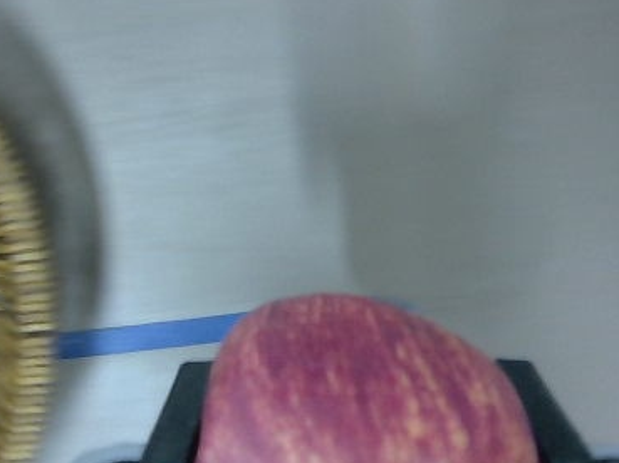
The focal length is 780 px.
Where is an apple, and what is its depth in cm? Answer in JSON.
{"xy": [361, 431], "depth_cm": 10.4}
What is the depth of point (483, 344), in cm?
27.1
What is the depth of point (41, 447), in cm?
28.5
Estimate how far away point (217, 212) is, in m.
0.272
